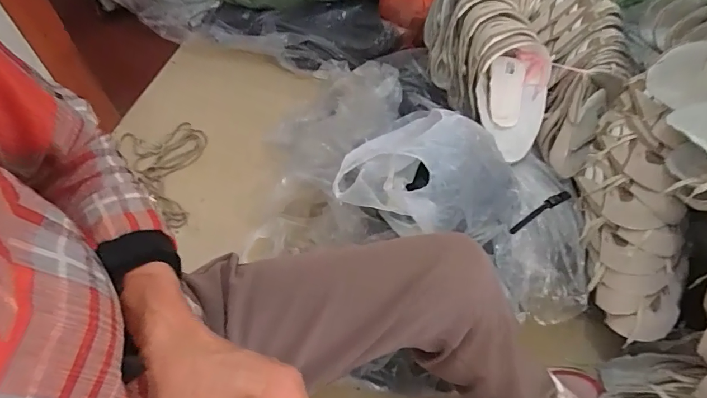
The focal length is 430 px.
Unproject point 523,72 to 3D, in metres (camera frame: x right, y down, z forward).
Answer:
(0.329, -0.245, 0.834)

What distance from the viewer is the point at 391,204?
0.655 metres

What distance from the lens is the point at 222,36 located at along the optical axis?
1.273 meters

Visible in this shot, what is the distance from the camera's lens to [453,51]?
88.2 centimetres

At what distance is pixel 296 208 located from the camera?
88.2 cm

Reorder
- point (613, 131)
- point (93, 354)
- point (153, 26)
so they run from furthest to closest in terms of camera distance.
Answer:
point (153, 26), point (613, 131), point (93, 354)

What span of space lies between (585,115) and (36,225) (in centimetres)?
92.7

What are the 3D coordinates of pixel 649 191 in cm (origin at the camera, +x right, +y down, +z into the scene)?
(46.2, -1.2, 67.6)

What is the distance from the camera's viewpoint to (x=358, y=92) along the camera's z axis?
842mm

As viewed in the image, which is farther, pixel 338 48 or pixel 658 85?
pixel 338 48

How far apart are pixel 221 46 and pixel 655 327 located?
3.895 feet

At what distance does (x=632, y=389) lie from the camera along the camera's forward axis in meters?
0.698

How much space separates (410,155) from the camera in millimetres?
614

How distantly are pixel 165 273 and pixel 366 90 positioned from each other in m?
0.619

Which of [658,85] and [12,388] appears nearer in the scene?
[12,388]

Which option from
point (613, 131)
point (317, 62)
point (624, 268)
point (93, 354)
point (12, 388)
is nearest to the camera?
point (12, 388)

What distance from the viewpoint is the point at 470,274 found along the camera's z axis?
18.12 inches

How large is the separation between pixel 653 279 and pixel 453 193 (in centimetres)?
36.3

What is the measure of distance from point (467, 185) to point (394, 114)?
247 mm

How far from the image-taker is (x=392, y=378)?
72.3 cm

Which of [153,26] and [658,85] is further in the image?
[153,26]

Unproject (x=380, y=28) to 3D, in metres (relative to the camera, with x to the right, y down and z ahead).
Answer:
(0.069, -0.439, 1.115)

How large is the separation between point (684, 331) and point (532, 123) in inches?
17.78
